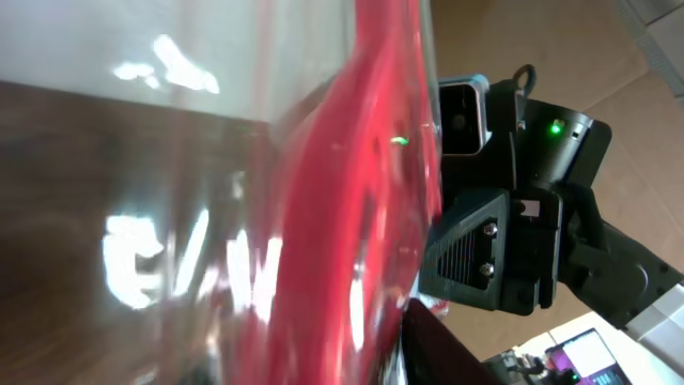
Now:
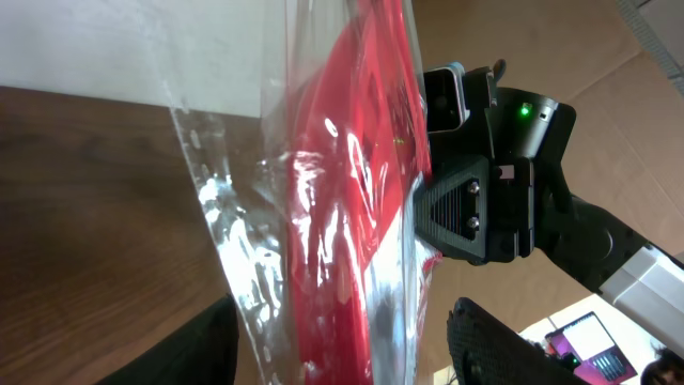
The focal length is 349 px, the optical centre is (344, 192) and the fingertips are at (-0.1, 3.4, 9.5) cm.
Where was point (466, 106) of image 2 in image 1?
[488, 127]
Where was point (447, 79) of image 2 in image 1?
[467, 95]
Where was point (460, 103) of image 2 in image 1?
[481, 123]
